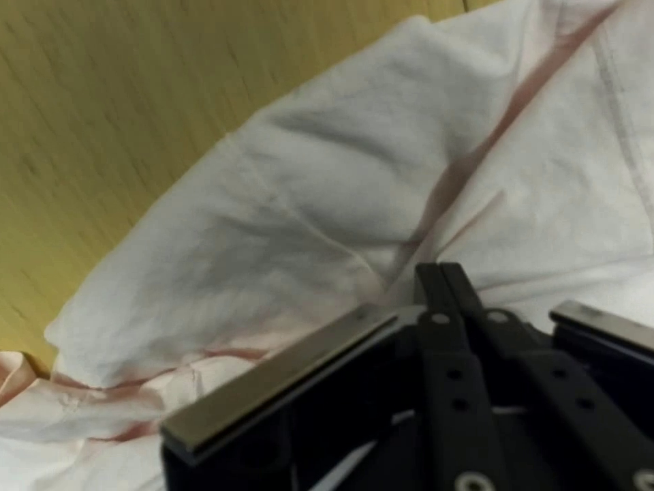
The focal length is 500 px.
Determine whether point (641, 121) or point (144, 136) is closer to the camera.

point (641, 121)

Length of the straight line joining point (275, 393) and point (302, 76) in cm? No need to be exact.

approximately 11 centimeters

Checking: how far is point (199, 268) from my camera right now in cm? No need to be exact.

approximately 19 centimeters

Can you tell how far point (302, 76) is from the camera in cm? No need to be exact.

approximately 17 centimeters

